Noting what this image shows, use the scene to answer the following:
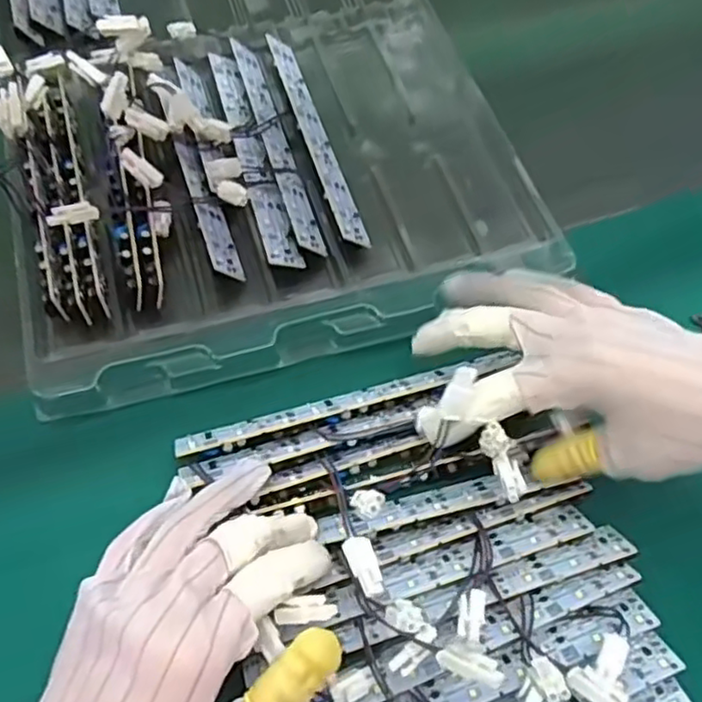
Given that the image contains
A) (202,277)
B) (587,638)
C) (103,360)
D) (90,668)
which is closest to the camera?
(90,668)

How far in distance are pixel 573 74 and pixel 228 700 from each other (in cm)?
91.6

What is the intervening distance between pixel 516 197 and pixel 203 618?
0.321m

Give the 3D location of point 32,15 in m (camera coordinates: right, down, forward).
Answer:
(-0.227, -0.239, 0.477)

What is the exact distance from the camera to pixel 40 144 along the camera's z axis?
16.14 inches

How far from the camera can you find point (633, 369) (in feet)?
0.902

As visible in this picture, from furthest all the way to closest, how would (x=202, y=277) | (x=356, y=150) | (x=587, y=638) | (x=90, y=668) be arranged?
(x=356, y=150) > (x=202, y=277) > (x=587, y=638) > (x=90, y=668)

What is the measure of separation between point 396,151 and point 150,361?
0.740ft

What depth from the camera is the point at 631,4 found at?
84.2cm

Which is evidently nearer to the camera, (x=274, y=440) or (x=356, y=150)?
(x=274, y=440)

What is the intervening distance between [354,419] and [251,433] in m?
0.055

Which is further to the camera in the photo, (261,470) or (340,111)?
(340,111)

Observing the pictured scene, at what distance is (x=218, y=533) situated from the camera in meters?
0.275

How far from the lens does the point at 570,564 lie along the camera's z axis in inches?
12.68

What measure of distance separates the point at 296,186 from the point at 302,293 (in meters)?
0.075

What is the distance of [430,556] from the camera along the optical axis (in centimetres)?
32.9

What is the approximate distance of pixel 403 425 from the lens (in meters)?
0.351

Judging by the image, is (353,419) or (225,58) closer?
(353,419)

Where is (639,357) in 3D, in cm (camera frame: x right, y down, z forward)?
(11.9, 0.3, 27.6)

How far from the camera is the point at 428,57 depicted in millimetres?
509

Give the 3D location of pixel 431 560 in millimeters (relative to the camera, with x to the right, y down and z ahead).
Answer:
(39, 102, 327)

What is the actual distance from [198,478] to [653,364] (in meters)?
0.211

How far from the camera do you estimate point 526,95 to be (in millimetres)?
958
